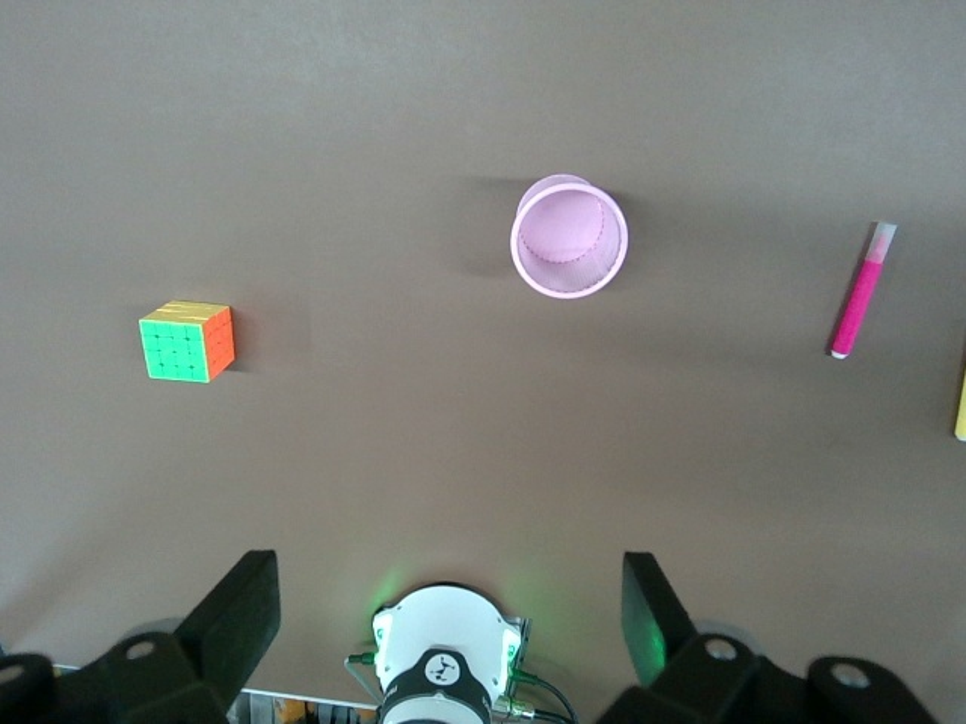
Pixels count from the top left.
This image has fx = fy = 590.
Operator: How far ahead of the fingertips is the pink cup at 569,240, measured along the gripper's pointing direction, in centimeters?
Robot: 39.1 centimetres
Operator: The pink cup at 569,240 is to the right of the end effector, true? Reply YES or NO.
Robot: YES
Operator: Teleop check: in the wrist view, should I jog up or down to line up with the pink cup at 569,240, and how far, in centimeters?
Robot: up by 14.7 centimetres
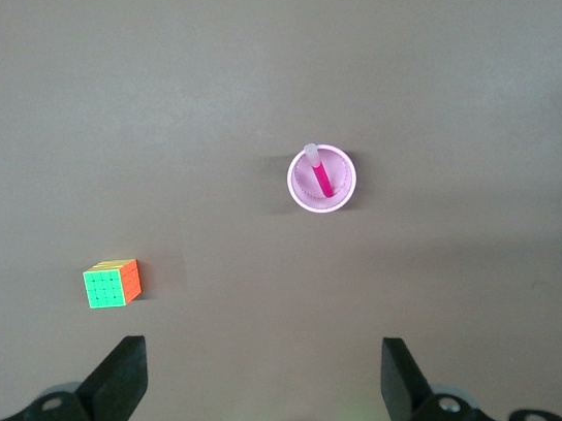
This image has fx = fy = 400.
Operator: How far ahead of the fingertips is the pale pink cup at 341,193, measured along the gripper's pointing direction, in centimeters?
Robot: 42.3 centimetres
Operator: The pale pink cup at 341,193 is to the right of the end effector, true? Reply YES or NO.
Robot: YES
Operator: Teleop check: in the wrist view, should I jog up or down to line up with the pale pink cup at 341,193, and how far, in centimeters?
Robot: up by 5.2 centimetres
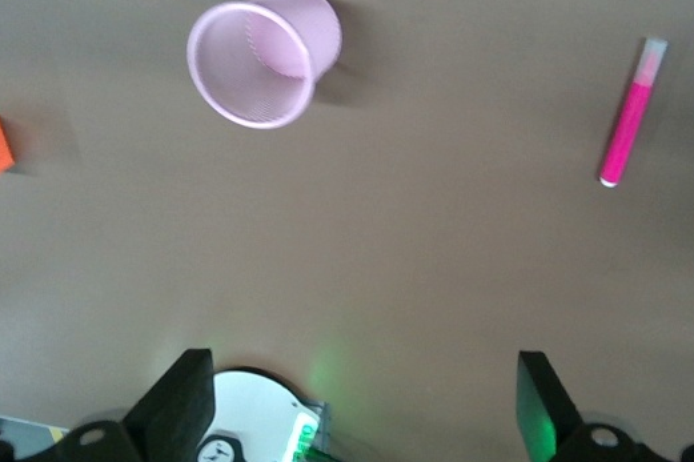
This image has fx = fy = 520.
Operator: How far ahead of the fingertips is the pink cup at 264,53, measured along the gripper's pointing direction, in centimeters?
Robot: 29.6 centimetres
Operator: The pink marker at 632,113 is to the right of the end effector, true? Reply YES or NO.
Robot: YES
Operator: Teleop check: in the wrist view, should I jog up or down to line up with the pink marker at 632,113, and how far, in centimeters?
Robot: up by 10.0 centimetres
